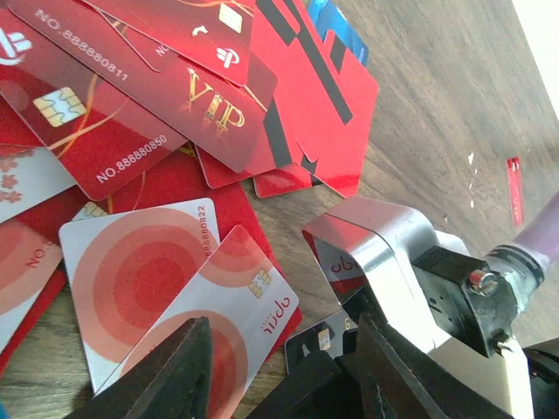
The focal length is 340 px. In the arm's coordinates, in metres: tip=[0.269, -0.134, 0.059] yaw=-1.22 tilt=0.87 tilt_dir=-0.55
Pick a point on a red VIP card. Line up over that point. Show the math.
Red VIP card: pixel (208, 30)
Going straight down, the gripper lands at: (199, 310)
Error right in the image ≈ 0.000 m
Error up in the image ≈ 0.108 m
Image right, in the arm's axes = (cos(yaw), sin(yaw)) = (cos(-1.22), sin(-1.22)) = (0.344, -0.939)
Image up, in the arm's axes = (-sin(yaw), cos(yaw)) = (0.939, 0.344)
Move = error right × image right + error up × image up = 0.000 × (0.344, -0.939) + 0.108 × (0.939, 0.344) = (0.101, 0.037) m
Target = tip + move = (0.269, -0.134) + (0.101, 0.037) = (0.370, -0.097) m
Length of the move = √(0.101² + 0.037²) = 0.108 m
Lined up to begin with (within 0.02 m)? 0.108 ≥ 0.02, so no
